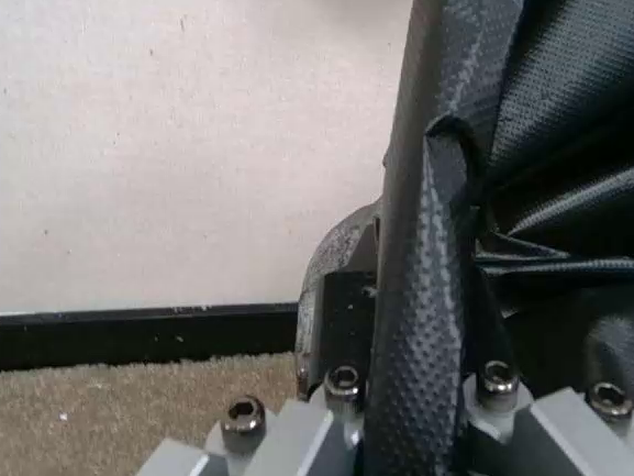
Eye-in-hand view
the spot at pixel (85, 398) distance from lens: 56.2 centimeters
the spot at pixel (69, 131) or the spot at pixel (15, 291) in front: the spot at pixel (69, 131)
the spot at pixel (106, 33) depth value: 43.0 centimeters
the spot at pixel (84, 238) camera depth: 51.9 centimeters
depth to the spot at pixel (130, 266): 54.4 centimeters
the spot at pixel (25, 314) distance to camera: 55.0 centimeters
